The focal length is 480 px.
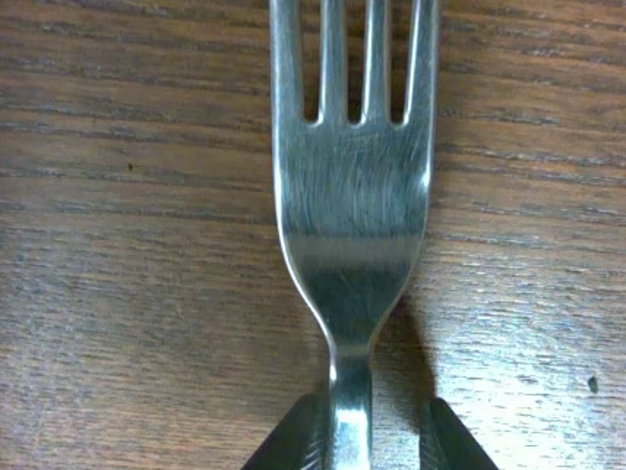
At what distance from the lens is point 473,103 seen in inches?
3.03

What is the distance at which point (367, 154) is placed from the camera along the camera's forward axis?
3.09 inches

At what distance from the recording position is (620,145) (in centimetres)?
7.7

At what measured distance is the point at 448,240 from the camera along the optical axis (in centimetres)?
8.4

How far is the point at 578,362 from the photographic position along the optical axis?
0.089m

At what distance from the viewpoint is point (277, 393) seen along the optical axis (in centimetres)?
9.6

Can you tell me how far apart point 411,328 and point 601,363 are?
0.040 meters

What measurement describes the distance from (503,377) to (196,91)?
0.078 m

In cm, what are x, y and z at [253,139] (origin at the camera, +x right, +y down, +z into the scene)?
(-1.0, -1.6, 8.2)

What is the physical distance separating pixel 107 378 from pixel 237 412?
2.6 centimetres

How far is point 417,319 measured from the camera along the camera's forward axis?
0.089 m

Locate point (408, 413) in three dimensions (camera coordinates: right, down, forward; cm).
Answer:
(2.0, 3.7, 9.6)

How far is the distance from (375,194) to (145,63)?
0.140 ft

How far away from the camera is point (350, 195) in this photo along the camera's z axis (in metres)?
0.080

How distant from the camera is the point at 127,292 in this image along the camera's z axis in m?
0.092

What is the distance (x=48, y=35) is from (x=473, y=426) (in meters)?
0.105

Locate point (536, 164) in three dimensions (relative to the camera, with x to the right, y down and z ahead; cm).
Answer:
(3.9, -1.2, 7.9)
